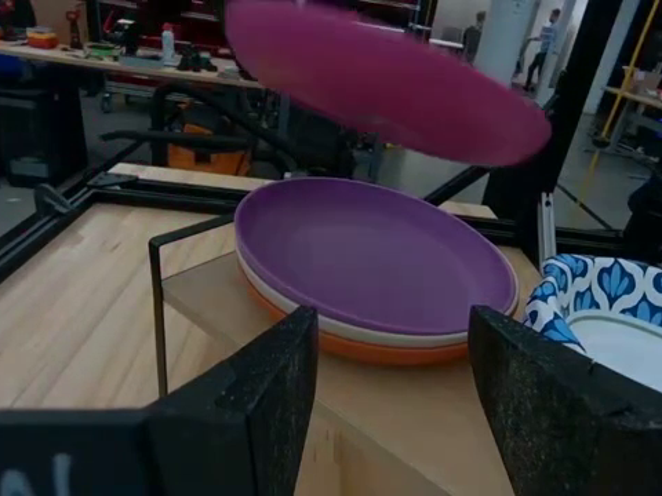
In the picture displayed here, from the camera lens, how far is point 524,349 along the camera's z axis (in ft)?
0.253

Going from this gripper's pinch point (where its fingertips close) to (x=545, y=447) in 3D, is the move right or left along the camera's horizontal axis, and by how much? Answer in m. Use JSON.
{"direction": "right", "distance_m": 0.017}

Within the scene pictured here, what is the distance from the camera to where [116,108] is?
4489mm

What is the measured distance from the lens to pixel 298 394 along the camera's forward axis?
0.276ft

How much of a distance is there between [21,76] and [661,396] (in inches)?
154.79

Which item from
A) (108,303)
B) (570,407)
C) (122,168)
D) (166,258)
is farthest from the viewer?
(122,168)

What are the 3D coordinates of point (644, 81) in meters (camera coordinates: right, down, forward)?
(3.242, -1.720, 4.383)

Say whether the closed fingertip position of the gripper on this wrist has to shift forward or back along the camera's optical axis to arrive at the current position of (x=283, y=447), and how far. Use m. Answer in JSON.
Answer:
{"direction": "back", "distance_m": 0.034}

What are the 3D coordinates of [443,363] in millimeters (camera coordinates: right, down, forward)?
(71, 73, 277)

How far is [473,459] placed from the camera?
0.218 meters

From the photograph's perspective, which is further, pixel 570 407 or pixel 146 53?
pixel 146 53

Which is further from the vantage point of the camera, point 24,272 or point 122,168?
point 122,168

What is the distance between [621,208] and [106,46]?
4.080 meters

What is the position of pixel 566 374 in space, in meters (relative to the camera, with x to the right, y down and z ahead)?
(0.037, 0.020, 0.068)

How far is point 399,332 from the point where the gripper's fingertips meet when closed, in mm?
130

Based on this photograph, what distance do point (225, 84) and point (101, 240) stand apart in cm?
281.2

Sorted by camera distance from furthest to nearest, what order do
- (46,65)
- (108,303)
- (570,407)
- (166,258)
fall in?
(46,65) → (166,258) → (108,303) → (570,407)

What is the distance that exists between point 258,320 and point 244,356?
222mm

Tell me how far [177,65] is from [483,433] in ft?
11.597

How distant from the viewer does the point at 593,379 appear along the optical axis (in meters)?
0.066

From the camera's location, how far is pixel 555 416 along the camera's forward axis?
67 mm

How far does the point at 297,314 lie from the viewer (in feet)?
0.327

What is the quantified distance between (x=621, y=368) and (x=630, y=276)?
0.207 ft

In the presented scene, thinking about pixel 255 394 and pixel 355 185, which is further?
pixel 355 185

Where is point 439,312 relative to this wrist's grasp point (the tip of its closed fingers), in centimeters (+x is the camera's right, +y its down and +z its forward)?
(5.5, 2.3, 18.6)

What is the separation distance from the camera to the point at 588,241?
821mm

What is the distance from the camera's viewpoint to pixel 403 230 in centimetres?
37.4
